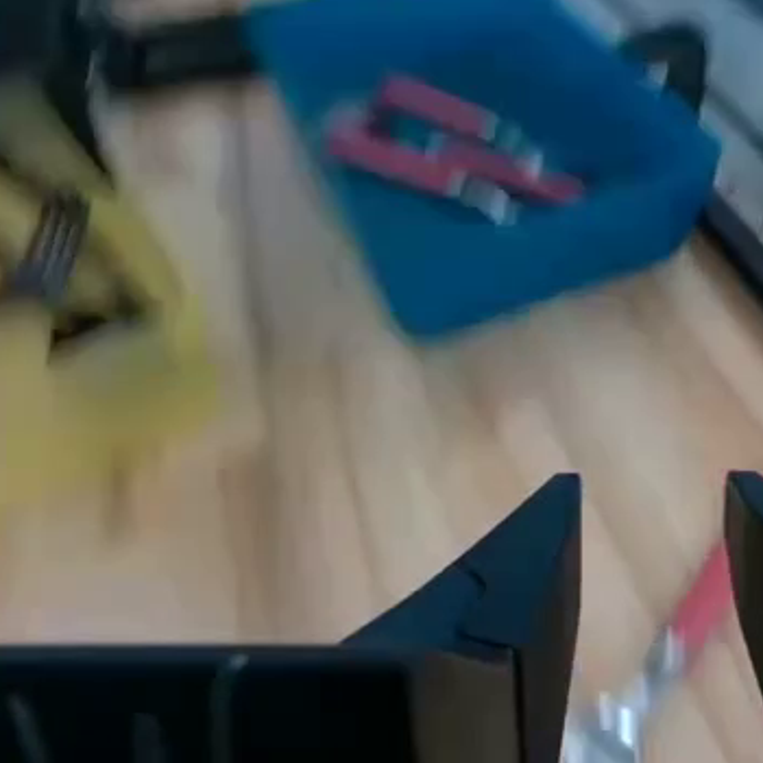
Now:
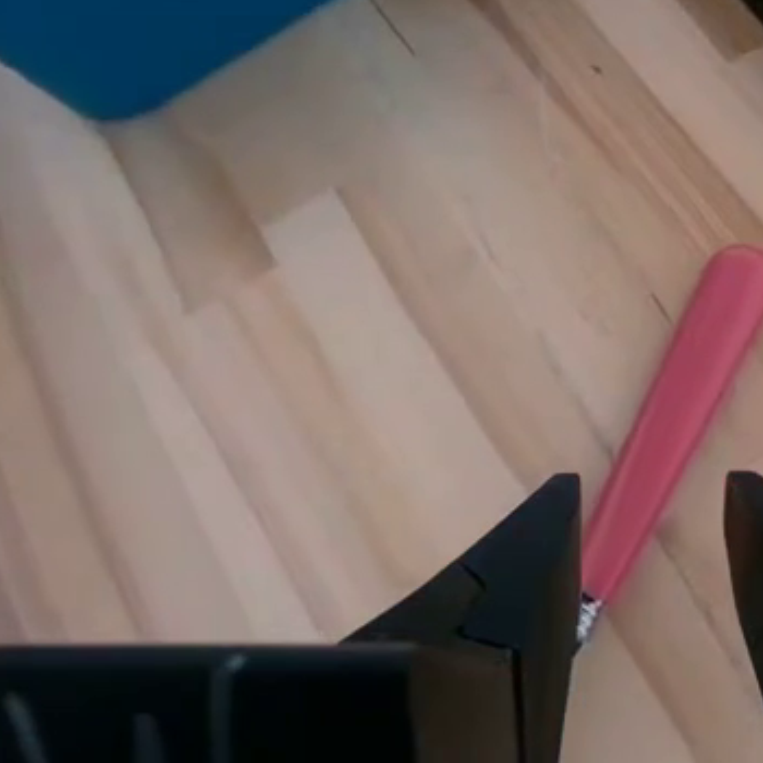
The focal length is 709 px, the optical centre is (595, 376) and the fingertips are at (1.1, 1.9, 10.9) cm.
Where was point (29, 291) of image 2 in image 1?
[355, 425]
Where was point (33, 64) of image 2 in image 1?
[389, 284]
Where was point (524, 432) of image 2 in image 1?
[644, 563]
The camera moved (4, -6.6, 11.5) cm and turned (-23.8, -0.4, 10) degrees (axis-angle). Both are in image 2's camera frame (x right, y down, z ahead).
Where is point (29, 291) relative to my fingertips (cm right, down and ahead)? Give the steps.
In image 1: (355, 425)
Lens distortion: small
Corrected for the turn = (355, 425) rotated by (23.8, 0.4, -10) degrees = (335, 166)
Parallax in x = 335 − 29 = 306 px
Pixels from centre = 335 − 595 = -260 px
Depth = (focal length × move right − pixels from centre × move ahead) / parallax = (709 × 4 − (-260) × 11.5) / 306 = (2836 − (-2990)) / 306 = 5826 / 306 = 19.0 cm
Right of the camera ≈ -15.4 cm
Down from the camera ≈ -2.3 cm
Offset = (right, down, depth) − fingertips = (-15.4, -2.3, 19.0) − (1.1, 1.9, 10.9) = (-16.5, -4.2, 8.1) cm
Would the fingertips close on that exact spot? no
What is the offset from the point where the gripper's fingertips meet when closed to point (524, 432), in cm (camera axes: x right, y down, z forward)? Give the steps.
In image 1: (644, 563)
Lens distortion: small
Corrected for the turn = (644, 563) rotated by (23.8, 0.4, -10) degrees = (654, 253)
Parallax in y = 253 − 432 = -179 px
Pixels from centre = 253 − 376 = -123 px
Depth = (focal length × move down − pixels from centre × move ahead) / parallax = (709 × (-6.6) − (-123) × 11.5) / (-179) = (-4679.4 − (-1414.5)) / (-179) = -3264.9 / (-179) = 18.2 cm
Right of the camera = (x − centre x) × depth / focal length = (524 − 595) × 18.2 / 709 = -1.8 cm
Down from the camera = (y − centre y) × depth / focal length = (432 − 376) × 18.2 / 709 = 1.4 cm
Offset = (right, down, depth) − fingertips = (-1.8, 1.4, 18.2) − (1.1, 1.9, 10.9) = (-2.9, -0.5, 7.3) cm
Would the fingertips close on that exact spot? no
